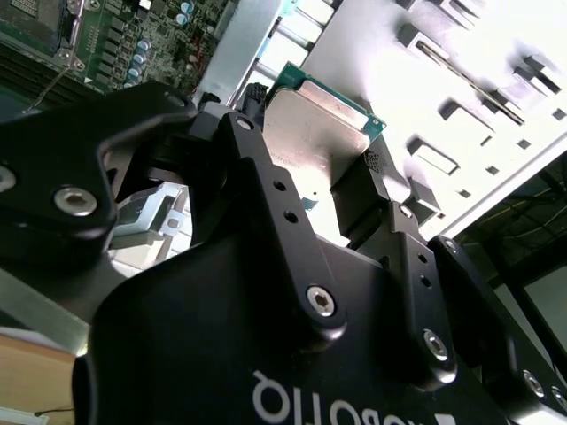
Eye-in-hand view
the spot at (52, 181) distance from viewpoint - 2.5 inches
measured depth of the spot at (515, 151) - 15.0 inches
d_depth(the spot at (561, 100), the spot at (410, 305)) - 10.2 inches
depth reading for the spot at (394, 127) - 14.0 inches
